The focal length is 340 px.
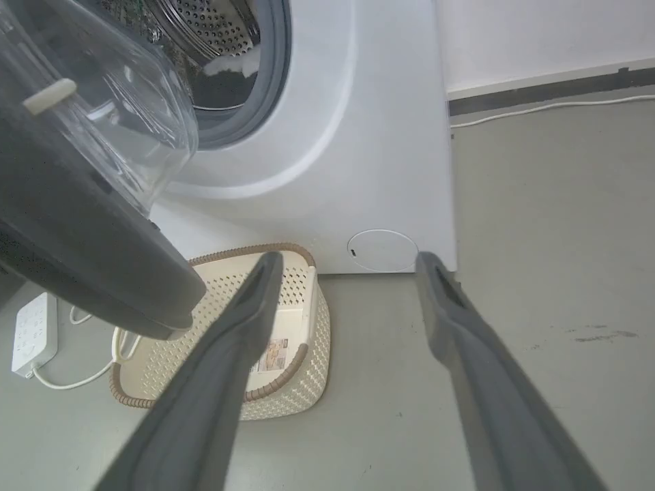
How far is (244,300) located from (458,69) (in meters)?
0.897

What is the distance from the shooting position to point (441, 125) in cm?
34.8

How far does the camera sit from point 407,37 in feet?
0.956

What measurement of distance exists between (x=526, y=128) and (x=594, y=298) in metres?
0.458

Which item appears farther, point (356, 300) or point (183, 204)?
point (356, 300)

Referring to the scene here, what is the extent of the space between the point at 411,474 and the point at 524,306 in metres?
0.287

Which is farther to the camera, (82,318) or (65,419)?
(82,318)

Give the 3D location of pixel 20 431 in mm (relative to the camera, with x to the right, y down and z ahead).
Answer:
(-613, 371, 651)

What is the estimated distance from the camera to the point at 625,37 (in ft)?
2.144

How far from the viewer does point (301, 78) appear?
0.363 m

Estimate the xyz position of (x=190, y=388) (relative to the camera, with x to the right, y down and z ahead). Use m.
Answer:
(-0.027, 0.028, 0.065)

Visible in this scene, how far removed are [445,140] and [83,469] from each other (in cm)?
75.3

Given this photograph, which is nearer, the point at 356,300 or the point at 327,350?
the point at 327,350

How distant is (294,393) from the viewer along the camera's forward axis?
413 mm

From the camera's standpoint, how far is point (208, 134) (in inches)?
17.79

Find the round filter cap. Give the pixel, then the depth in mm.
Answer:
(382,250), 531 mm

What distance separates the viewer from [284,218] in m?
0.519

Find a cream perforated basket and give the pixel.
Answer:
[286, 327]

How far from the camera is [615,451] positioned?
0.352 m
